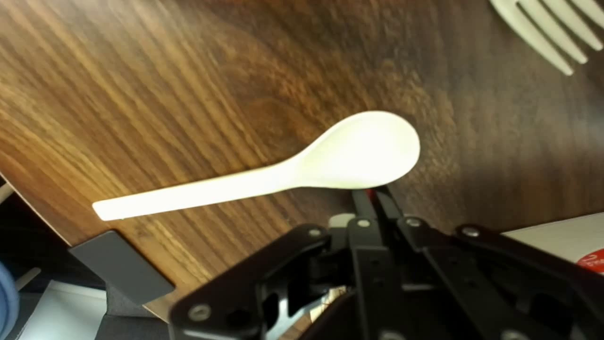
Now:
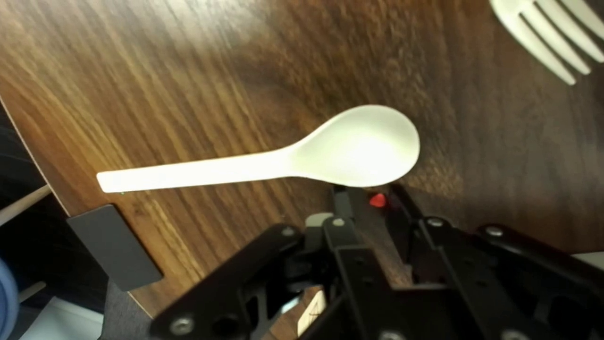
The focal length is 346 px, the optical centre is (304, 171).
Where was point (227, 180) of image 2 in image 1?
[230, 196]
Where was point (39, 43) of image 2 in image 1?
[5, 80]
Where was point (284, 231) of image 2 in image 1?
on the gripper
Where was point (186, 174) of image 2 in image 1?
[186, 195]
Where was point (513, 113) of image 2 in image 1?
[508, 99]
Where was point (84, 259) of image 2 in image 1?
hidden
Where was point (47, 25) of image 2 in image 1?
[10, 60]
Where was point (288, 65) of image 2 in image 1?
[280, 76]
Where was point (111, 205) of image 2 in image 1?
[113, 231]
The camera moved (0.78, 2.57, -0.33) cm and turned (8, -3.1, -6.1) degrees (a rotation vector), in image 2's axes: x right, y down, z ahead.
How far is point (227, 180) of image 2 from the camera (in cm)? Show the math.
In image 1: (230, 196)
Lens distortion: small
With the camera's turn undone = (230, 196) rotated by (-8, 3.1, 6.1) degrees = (243, 238)
Parallax in y = 238 - 180 = 58 px
Pixels from centre = 238 - 171 = 67 px
Depth = (focal length × move down - pixels from centre × move ahead) / parallax = (346 × 2.57 - 67 × (-0.33)) / 58 = (889.22 - (-22.11)) / 58 = 911.33 / 58 = 15.7 cm
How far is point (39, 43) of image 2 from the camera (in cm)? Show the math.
In image 1: (5, 80)
Lens distortion: small
With the camera's turn undone = (5, 80) rotated by (-8, 3.1, 6.1) degrees = (53, 105)
Parallax in y = 105 - 43 = 62 px
Pixels from centre = 105 - 171 = -66 px
Depth = (focal length × move down - pixels from centre × move ahead) / parallax = (346 × 2.57 - (-66) × (-0.33)) / 62 = (889.22 - 21.78) / 62 = 867.44 / 62 = 14.0 cm
